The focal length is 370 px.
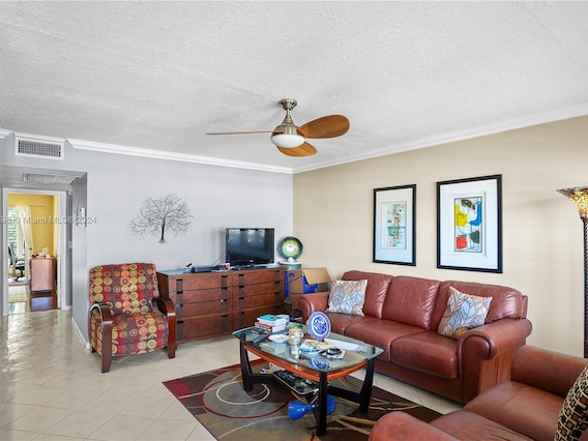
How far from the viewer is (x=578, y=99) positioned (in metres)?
3.01

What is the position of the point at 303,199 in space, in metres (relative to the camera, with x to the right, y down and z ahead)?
(0.16, -0.35, 6.09)

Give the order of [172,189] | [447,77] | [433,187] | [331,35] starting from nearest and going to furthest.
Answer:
1. [331,35]
2. [447,77]
3. [433,187]
4. [172,189]

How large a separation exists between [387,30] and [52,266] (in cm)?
804

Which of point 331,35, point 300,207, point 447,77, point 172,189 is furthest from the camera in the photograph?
point 300,207

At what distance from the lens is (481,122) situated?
361cm

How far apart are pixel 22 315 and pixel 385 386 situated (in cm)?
587

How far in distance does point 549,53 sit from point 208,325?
429cm

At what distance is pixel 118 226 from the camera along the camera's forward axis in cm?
459

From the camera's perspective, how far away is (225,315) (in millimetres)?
4811

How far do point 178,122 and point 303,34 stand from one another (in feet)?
6.53

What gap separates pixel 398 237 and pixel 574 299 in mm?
1859

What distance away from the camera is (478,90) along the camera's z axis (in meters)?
2.80

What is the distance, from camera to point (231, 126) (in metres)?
3.70

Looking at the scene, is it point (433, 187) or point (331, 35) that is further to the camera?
point (433, 187)

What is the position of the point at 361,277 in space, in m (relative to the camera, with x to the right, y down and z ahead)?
(0.83, 0.71, 4.51)

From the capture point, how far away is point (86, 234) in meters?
4.39

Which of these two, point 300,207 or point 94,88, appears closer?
point 94,88

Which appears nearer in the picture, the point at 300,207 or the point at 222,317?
the point at 222,317

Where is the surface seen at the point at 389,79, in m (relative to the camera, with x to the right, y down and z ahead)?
(0.68, -1.00, 2.59)

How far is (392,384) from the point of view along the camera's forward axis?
335 centimetres

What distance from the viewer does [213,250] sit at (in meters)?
5.42

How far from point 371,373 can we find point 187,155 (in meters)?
3.69
